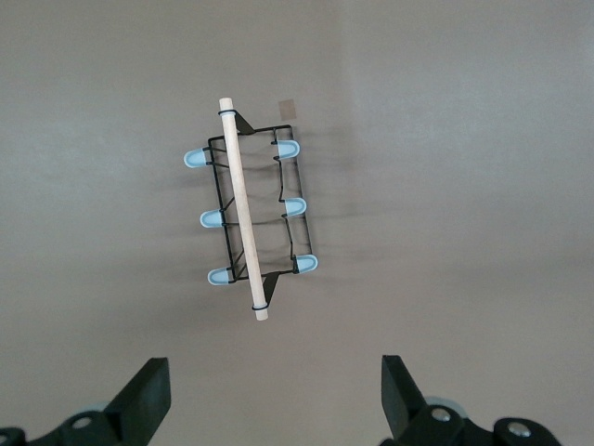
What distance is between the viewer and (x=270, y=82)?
0.55m

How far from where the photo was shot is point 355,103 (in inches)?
21.63

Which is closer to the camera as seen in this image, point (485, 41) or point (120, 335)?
point (485, 41)

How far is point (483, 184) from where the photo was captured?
0.56 meters

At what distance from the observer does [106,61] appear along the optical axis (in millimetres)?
546

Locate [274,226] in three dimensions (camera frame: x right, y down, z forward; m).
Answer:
(-0.041, -0.001, 0.576)

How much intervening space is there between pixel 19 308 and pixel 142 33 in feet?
1.61

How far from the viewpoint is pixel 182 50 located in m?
0.54

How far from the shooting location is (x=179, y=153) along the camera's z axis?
1.848ft

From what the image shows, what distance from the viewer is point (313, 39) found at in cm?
53.8

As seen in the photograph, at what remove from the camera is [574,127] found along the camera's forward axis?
54.9 cm

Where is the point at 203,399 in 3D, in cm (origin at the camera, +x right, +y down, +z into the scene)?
(-16.6, 29.7, 61.8)

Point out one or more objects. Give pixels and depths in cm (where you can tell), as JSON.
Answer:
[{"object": "brown table", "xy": [463, 185], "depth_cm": 56.3}, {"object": "black cup holder", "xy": [251, 216]}]

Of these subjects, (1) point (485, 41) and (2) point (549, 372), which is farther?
(2) point (549, 372)

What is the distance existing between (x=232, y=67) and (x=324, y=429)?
2.025 feet

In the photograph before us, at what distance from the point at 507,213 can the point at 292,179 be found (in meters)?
0.34

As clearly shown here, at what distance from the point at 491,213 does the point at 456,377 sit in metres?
0.28

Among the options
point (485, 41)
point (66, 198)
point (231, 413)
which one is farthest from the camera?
point (231, 413)
